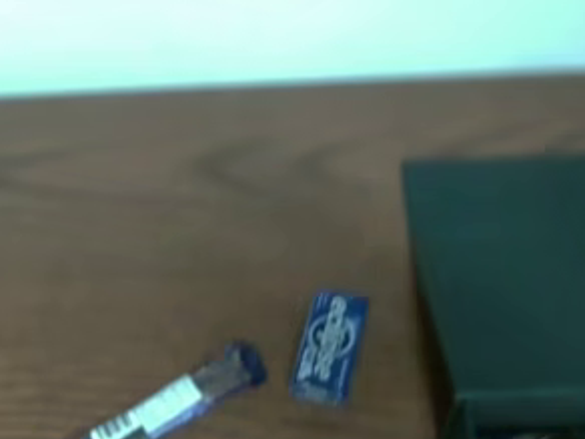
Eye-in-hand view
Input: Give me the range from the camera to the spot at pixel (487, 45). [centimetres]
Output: 61.5
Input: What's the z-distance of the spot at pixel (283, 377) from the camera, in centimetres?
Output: 44.7
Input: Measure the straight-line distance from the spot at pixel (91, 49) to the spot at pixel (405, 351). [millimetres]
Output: 399
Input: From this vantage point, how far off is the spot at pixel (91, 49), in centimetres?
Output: 61.5
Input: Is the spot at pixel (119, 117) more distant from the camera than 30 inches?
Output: No.
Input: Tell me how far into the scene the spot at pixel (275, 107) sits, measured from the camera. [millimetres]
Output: 604
